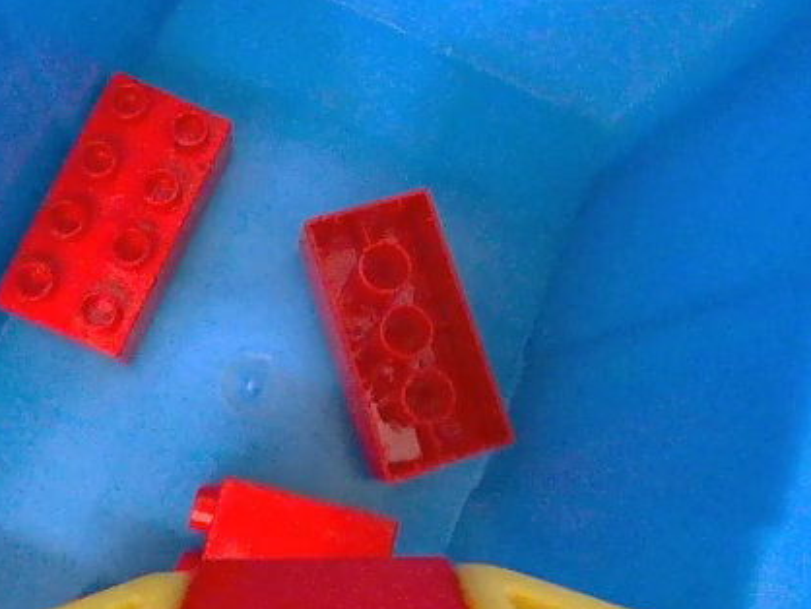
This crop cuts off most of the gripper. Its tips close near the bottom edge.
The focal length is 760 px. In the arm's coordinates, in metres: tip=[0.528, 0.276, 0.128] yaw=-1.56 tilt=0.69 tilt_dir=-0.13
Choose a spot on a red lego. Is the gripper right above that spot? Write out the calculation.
Red lego: pixel (92, 266)
Going straight down, the gripper lands at: (325, 607)
Error right in the image ~ -0.044 m
Error up in the image ~ 0.067 m
Image right, in the arm's axes = (cos(yaw), sin(yaw)) = (cos(-1.56), sin(-1.56)) = (0.011, -1.000)
Image up, in the arm's axes = (-sin(yaw), cos(yaw)) = (1.000, 0.011)
Move = error right * image right + error up * image up = -0.044 * (0.011, -1.000) + 0.067 * (1.000, 0.011) = (0.067, 0.045) m
Target = tip + move = (0.528, 0.276) + (0.067, 0.045) = (0.595, 0.321) m
Distance to move = sqrt(0.067**2 + 0.045**2) = 0.081 m
Lined up (within 0.02 m)? 0.081 >= 0.02, so no
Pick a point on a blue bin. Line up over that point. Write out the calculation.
Blue bin: pixel (648, 72)
Going straight down, the gripper lands at: (325, 607)
Error right in the image ~ 0.089 m
Error up in the image ~ 0.113 m
Image right, in the arm's axes = (cos(yaw), sin(yaw)) = (cos(-1.56), sin(-1.56)) = (0.011, -1.000)
Image up, in the arm's axes = (-sin(yaw), cos(yaw)) = (1.000, 0.011)
Move = error right * image right + error up * image up = 0.089 * (0.011, -1.000) + 0.113 * (1.000, 0.011) = (0.114, -0.088) m
Target = tip + move = (0.528, 0.276) + (0.114, -0.088) = (0.642, 0.188) m
Distance to move = sqrt(0.114**2 + (-0.088)**2) = 0.144 m
Already lined up (within 0.02 m)? 0.144 >= 0.02, so no
